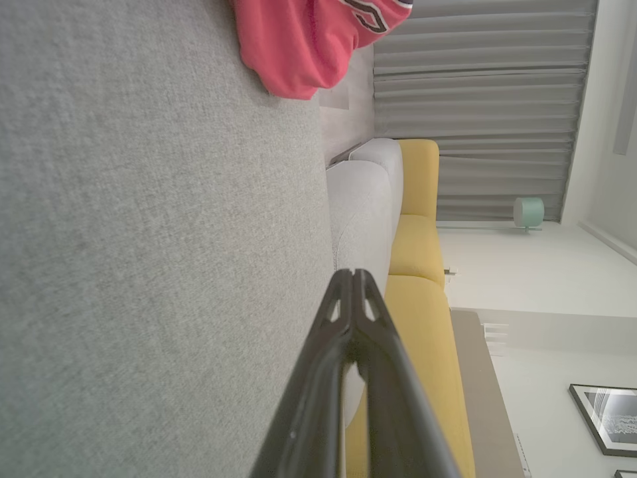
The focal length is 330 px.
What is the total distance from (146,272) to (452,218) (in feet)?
12.715

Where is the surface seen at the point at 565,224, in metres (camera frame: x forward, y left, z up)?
(3.273, -2.690, 0.162)

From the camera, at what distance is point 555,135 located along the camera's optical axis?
3.090m

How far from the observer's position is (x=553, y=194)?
3286 millimetres

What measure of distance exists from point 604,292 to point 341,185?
2.102 metres

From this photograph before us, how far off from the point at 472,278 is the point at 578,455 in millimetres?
1242

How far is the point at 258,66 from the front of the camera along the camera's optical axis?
0.197 metres

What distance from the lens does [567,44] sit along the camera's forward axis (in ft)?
9.246

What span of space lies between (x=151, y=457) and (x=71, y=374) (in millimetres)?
59

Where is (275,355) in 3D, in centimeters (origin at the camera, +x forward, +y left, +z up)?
(24.1, 3.2, -8.7)

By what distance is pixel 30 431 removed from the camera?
0.101 m

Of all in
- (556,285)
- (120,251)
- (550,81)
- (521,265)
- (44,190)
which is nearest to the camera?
(44,190)

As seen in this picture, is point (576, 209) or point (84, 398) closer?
point (84, 398)

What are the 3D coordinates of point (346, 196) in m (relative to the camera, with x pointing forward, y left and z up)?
(0.919, -0.079, 0.119)

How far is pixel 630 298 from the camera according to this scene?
1853 millimetres

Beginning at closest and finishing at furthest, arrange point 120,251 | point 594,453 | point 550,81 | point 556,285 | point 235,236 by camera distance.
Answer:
point 120,251 < point 235,236 < point 594,453 < point 556,285 < point 550,81

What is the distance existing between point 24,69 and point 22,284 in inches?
2.44

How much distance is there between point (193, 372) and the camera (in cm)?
16.3

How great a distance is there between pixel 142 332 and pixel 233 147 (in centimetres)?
10.8

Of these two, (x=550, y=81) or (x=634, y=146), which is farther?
(x=550, y=81)

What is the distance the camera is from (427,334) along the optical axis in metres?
1.259

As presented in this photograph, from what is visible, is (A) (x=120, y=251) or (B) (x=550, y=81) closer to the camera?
(A) (x=120, y=251)

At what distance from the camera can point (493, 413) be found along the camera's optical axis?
120.9 centimetres
